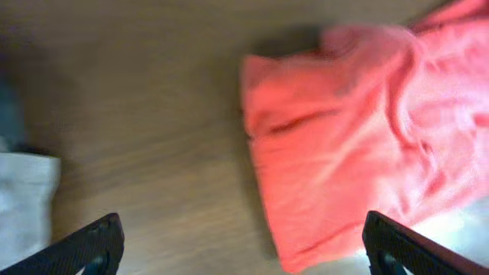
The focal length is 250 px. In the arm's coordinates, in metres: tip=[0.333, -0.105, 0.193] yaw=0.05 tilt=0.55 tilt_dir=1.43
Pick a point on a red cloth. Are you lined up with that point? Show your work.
Red cloth: at (365, 108)
Going straight down, the gripper lands at: (224, 181)
Gap right in the image ≈ 0.155 m
Gap up in the image ≈ 0.084 m
Image right, in the arm's axes = (cos(yaw), sin(yaw)) = (cos(0.05), sin(0.05)) = (0.999, 0.050)
Image up, in the arm's axes = (-sin(yaw), cos(yaw)) = (-0.050, 0.999)
Move = gap right × image right + gap up × image up = 0.155 × (0.999, 0.050) + 0.084 × (-0.050, 0.999) = (0.151, 0.092) m
Goal = tip + move = (0.333, -0.105) + (0.151, 0.092) = (0.484, -0.013) m
Distance to move = √(0.151² + 0.092²) = 0.177 m
Lined up (within 0.02 m)? 0.177 ≥ 0.02, so no
